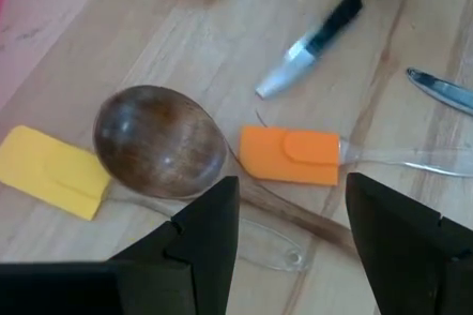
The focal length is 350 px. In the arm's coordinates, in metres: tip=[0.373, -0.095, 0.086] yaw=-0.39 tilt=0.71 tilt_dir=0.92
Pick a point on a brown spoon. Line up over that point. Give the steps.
Brown spoon: pixel (158, 138)
Where the gripper would land: (239, 213)
Error right in the image ≈ -0.046 m
Error up in the image ≈ 0.035 m
Image right, in the arm's axes = (cos(yaw), sin(yaw)) = (cos(-0.39), sin(-0.39)) = (0.925, -0.380)
Image up, in the arm's axes = (-sin(yaw), cos(yaw)) = (0.380, 0.925)
Move = error right × image right + error up × image up = -0.046 × (0.925, -0.380) + 0.035 × (0.380, 0.925) = (-0.029, 0.050) m
New position = tip + move = (0.373, -0.095) + (-0.029, 0.050) = (0.344, -0.045) m
Length of the move = √((-0.029)² + 0.050²) = 0.058 m
Lined up before moving (within 0.02 m)? 0.058 ≥ 0.02, so no
